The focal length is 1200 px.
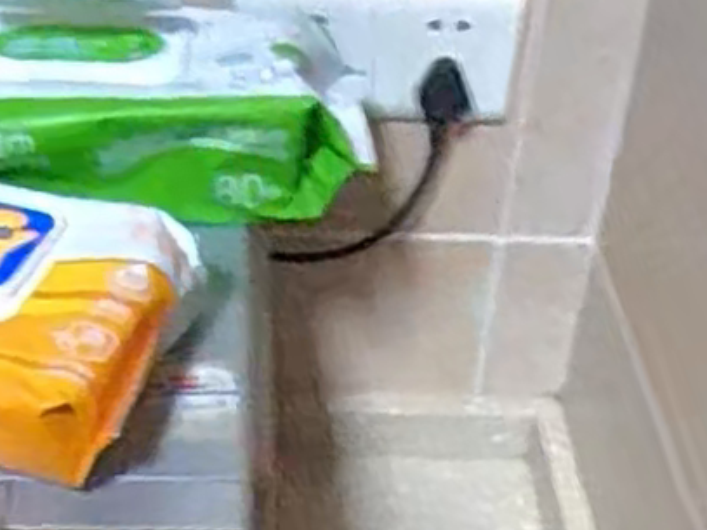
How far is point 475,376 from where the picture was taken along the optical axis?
2.828ft

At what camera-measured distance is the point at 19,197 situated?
0.510m

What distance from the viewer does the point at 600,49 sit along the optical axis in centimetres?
74.6

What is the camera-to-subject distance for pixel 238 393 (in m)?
0.500

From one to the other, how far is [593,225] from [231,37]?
0.318 meters

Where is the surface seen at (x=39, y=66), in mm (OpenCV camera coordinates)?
(-152, -96, 573)

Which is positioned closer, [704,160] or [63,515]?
[63,515]

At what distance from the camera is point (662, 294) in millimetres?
843

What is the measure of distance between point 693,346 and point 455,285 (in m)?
0.179

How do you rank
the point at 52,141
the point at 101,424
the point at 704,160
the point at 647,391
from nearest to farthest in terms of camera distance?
the point at 101,424 < the point at 52,141 < the point at 704,160 < the point at 647,391

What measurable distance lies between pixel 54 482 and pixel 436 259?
1.347ft

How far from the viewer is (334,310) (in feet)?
2.683

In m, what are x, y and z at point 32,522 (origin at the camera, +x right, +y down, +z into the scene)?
(-0.117, 0.094, 0.434)

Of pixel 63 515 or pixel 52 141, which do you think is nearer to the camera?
pixel 63 515

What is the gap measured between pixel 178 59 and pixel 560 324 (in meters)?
0.386

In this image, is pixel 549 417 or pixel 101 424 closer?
pixel 101 424

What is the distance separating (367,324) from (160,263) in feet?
1.176

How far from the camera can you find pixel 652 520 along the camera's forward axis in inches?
35.20

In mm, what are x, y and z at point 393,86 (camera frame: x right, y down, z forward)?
(24, -107, 718)

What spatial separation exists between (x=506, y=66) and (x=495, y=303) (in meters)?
0.181

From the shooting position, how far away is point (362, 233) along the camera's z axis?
0.780 meters

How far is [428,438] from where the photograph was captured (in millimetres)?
878

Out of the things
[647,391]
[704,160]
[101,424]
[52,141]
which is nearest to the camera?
[101,424]
